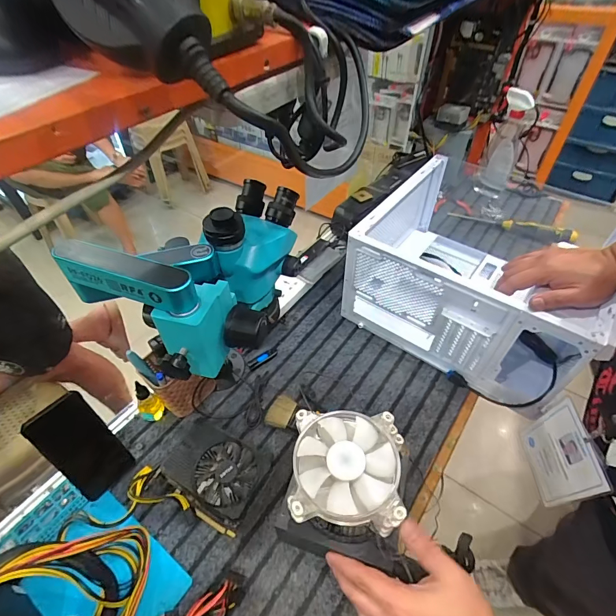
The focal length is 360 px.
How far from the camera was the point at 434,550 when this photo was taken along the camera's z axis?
0.369m

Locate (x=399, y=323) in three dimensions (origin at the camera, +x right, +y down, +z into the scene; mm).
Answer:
(176, 31, 705)

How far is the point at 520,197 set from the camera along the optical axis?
42.17 inches

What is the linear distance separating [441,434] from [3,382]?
3.582ft

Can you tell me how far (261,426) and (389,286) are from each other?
1.063ft

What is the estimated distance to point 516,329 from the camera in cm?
52.7

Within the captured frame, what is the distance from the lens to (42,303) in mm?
800

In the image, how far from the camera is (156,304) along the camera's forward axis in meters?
0.370

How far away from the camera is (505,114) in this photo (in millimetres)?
1030

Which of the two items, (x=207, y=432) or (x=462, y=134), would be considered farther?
(x=462, y=134)

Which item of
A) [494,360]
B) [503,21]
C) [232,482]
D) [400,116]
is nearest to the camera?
[232,482]

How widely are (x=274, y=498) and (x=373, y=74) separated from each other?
66.11 inches

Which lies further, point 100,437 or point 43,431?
point 100,437

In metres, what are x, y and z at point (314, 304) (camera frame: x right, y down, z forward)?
(0.015, -0.006, 0.804)

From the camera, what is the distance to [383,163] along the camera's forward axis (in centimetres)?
183.5

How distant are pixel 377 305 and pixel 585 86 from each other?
4.092 ft

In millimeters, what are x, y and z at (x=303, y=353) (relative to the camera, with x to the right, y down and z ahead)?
(-10, 90, 716)

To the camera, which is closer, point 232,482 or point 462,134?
point 232,482

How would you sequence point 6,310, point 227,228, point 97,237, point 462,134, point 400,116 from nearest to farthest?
point 227,228, point 6,310, point 462,134, point 400,116, point 97,237

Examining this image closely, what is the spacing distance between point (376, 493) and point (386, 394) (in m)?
0.269

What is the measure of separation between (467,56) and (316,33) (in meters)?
0.855

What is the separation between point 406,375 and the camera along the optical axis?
678mm

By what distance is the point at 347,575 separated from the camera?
1.338ft
